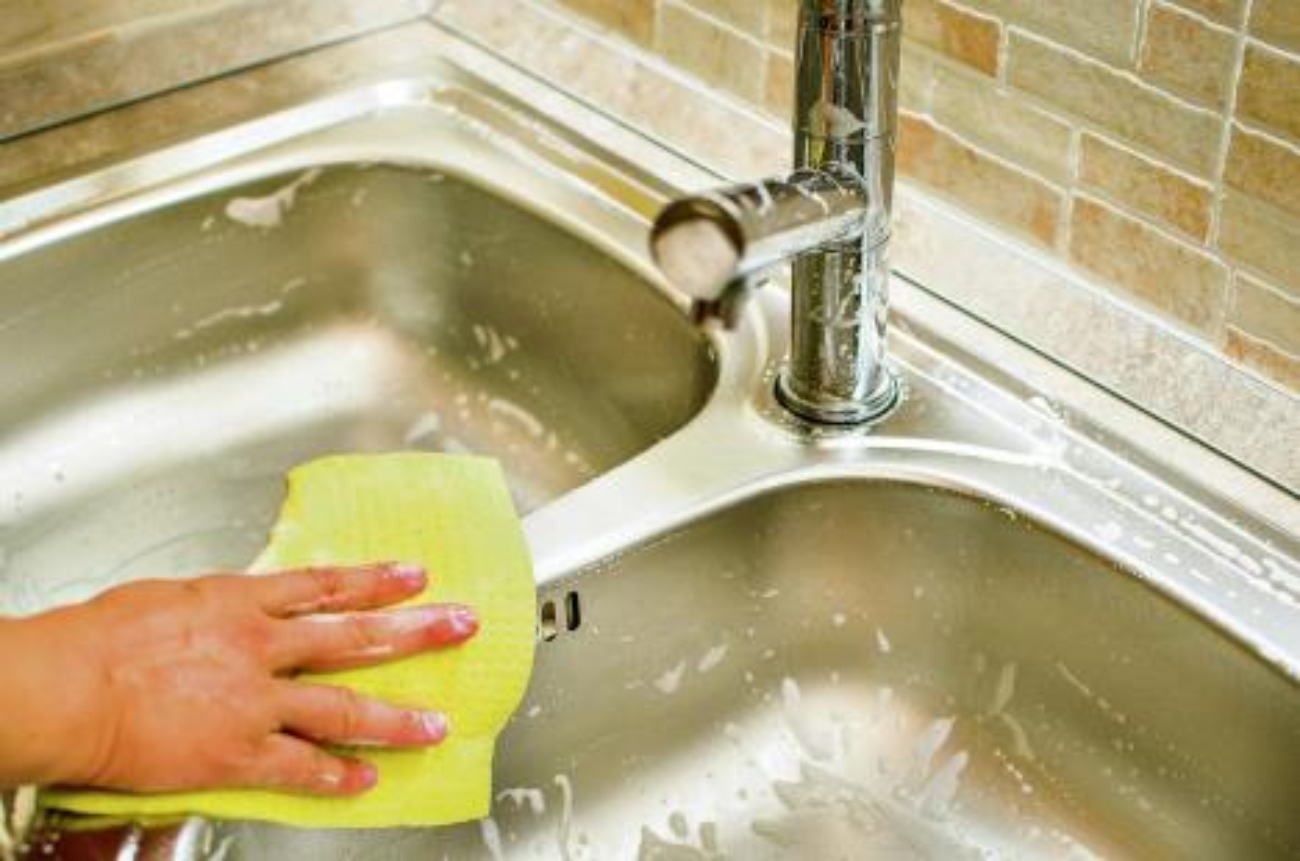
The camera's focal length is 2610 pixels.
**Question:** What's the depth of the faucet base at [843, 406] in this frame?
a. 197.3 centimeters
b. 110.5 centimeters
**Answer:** b. 110.5 centimeters

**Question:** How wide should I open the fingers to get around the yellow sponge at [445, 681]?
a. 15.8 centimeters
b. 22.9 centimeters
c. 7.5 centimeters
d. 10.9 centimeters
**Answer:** a. 15.8 centimeters

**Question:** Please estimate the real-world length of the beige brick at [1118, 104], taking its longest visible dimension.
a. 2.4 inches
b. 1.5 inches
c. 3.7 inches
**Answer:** c. 3.7 inches

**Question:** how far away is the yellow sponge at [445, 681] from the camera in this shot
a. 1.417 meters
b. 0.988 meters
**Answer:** b. 0.988 meters

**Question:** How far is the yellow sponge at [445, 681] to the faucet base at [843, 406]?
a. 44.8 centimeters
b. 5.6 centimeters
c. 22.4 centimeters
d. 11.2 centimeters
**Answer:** c. 22.4 centimeters

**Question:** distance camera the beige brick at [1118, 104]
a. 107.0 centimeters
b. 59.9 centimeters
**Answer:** a. 107.0 centimeters

